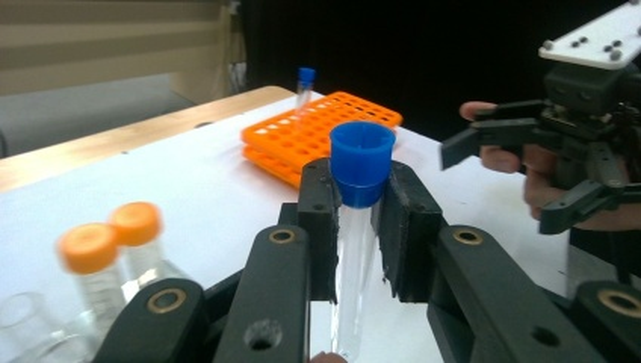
Which has the larger depth value, the surface at (281, 253) or the surface at (392, 212)?
The surface at (392, 212) is the farther one.

Which is closer to the camera if you compare the surface at (85, 50) and the surface at (640, 209)?
That's the surface at (640, 209).

Say how far the surface at (392, 212) is from the surface at (640, 209). Roughly is fine.
About 29 centimetres apart.

Depth reading at the surface at (351, 70)? Roughly is fine.
That's 130 centimetres.

Distance of the surface at (127, 316) relative to the surface at (351, 70)? Roughly is fine.
That's roughly 134 centimetres.

Checking: how far is the surface at (522, 158) from my camera right now? Roughly is fine.
About 29 centimetres.

